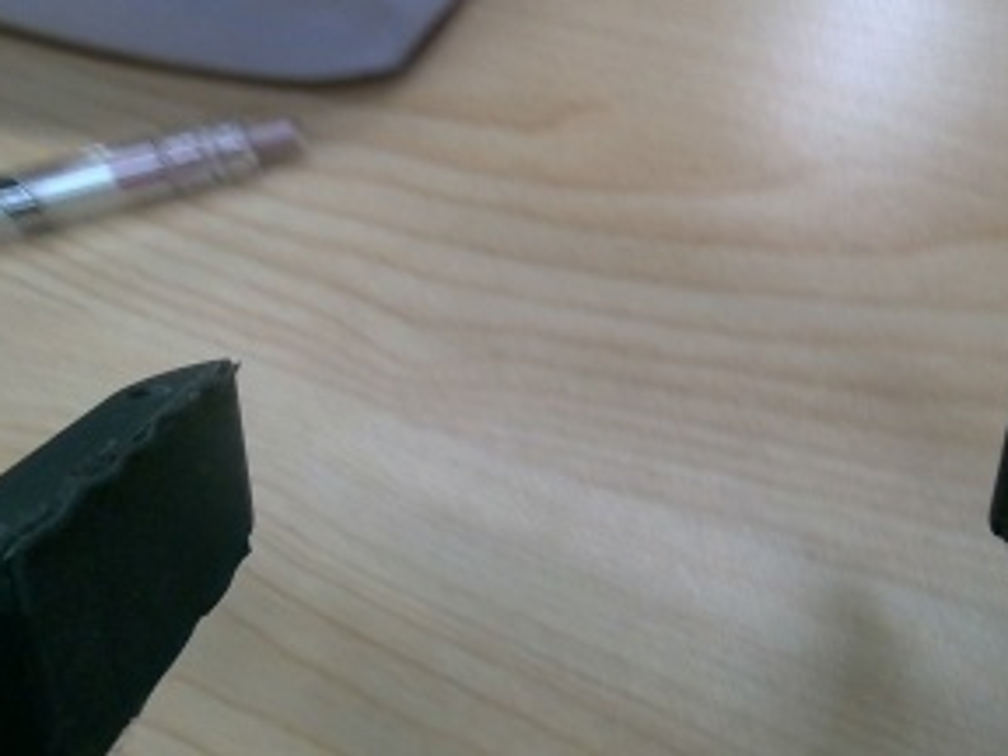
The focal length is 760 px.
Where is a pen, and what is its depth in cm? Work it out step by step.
Location: (43, 194)
Edge pixels: (47, 168), (62, 226)
Size in the image = √((62 − 47)² + (226 − 168)²) = 60 px
Physical size ≈ 1.2 cm
Distance from the camera = focal length × physical size ÷ size in the image = 760 × 1.2 ÷ 60 = 15.2 cm
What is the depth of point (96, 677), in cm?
6.1
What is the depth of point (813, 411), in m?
0.132
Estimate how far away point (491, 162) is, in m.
0.164
